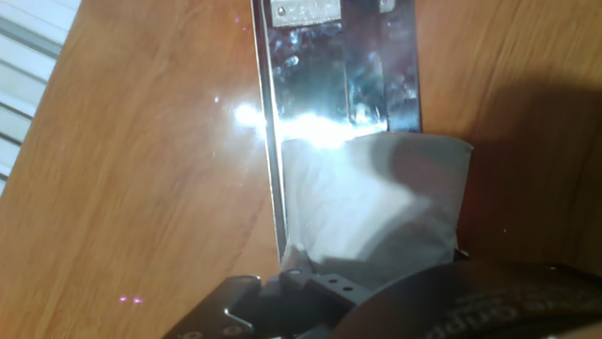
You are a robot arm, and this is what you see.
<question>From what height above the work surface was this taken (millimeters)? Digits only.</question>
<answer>284</answer>
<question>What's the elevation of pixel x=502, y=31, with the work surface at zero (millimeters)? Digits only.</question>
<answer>0</answer>
